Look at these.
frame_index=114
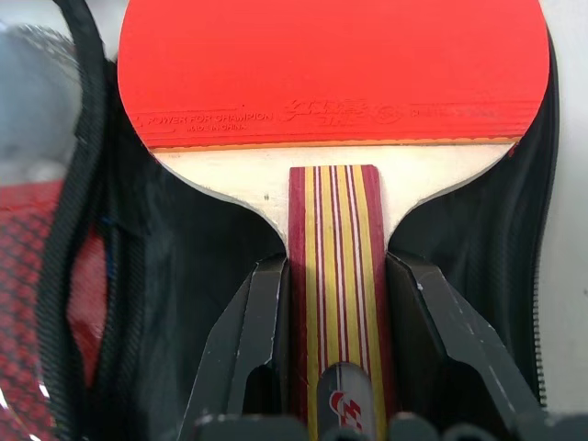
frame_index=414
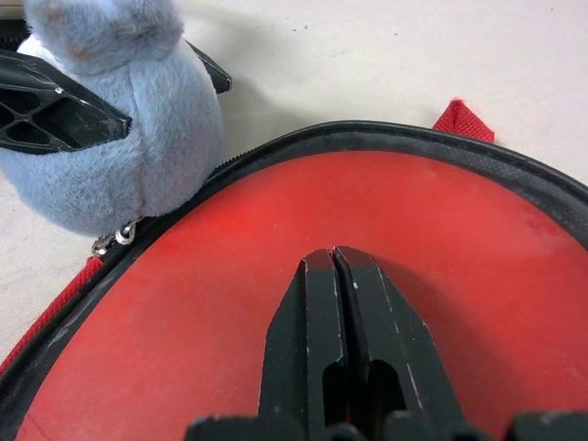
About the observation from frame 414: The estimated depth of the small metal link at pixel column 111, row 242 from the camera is 119 mm.
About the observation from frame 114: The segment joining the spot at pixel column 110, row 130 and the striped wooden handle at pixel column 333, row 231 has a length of 103 mm.
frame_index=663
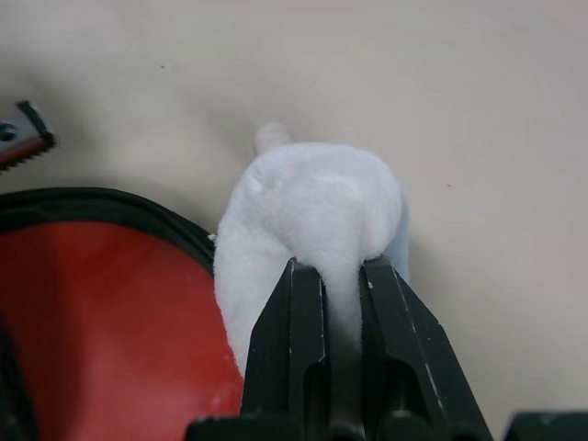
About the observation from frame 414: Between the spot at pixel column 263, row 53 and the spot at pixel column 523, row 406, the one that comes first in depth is the spot at pixel column 523, row 406.
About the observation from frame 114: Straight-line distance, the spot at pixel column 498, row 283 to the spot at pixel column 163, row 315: 109 mm.
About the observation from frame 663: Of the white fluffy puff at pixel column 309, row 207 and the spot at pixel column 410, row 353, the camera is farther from the white fluffy puff at pixel column 309, row 207.
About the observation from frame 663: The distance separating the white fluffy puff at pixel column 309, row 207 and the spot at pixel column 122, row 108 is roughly 158 mm.
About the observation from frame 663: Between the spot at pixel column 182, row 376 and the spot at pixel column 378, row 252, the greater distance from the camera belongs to the spot at pixel column 182, row 376.
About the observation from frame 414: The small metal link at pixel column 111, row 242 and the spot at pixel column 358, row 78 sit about 130 mm from each other.
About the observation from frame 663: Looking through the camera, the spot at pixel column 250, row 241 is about 100 mm away.
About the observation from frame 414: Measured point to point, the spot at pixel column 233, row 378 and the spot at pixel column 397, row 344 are 50 mm apart.
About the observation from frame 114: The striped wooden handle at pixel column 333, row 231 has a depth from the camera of 92 mm.
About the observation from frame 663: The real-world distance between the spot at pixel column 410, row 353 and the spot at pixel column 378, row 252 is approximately 28 mm.
